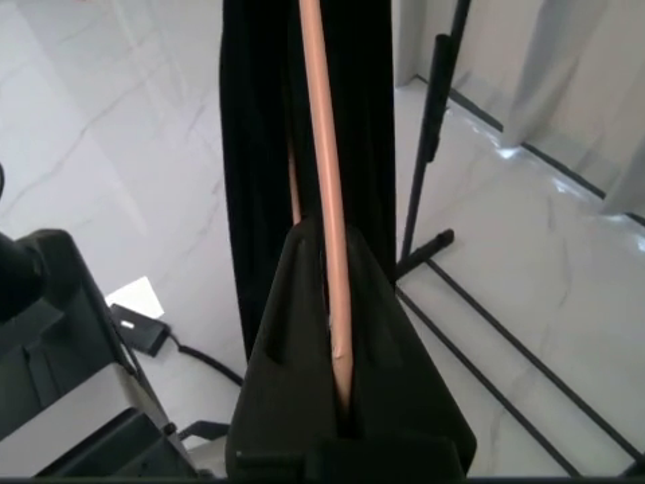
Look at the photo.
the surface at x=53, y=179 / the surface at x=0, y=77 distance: 0.94 meters.
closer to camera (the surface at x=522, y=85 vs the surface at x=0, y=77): The surface at x=522, y=85.
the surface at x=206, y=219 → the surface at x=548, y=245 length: 1.11 meters.
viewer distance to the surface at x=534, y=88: 1.47 meters.
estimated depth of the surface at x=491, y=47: 1.55 meters.
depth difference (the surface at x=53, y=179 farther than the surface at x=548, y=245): 0.22 meters.
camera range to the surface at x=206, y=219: 1.50 meters.
